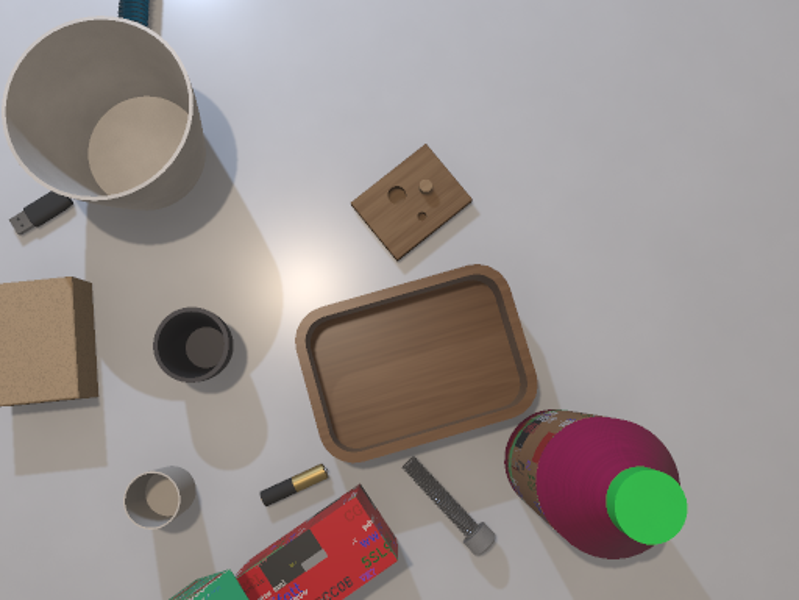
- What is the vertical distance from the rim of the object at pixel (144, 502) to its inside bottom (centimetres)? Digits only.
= 3.5
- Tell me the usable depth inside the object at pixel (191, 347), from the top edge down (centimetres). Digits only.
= 3.8
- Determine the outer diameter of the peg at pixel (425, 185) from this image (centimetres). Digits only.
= 0.8
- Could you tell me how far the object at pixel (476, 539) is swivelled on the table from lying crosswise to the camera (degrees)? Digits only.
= 47
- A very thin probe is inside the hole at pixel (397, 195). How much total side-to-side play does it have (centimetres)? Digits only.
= 1.2
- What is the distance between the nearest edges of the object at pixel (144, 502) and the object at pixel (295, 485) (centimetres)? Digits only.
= 4.2
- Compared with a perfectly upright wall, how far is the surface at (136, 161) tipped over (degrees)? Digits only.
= 90
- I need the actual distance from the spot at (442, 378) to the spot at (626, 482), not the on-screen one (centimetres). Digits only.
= 19.8
